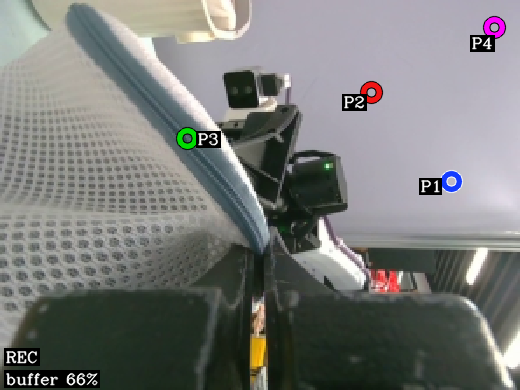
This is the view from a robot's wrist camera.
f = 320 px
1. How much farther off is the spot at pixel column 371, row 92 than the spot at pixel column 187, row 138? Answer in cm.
From the camera, the spot at pixel column 371, row 92 is more distant than the spot at pixel column 187, row 138 by 55.1 cm.
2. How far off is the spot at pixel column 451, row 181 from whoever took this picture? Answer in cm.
In this image, the depth of the spot at pixel column 451, row 181 is roughly 73.6 cm.
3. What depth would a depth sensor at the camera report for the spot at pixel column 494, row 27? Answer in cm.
From the lens, the spot at pixel column 494, row 27 is about 55.9 cm away.
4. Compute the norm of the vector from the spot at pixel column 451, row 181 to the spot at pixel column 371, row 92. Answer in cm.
The actual distance between the spot at pixel column 451, row 181 and the spot at pixel column 371, row 92 is close to 29.1 cm.
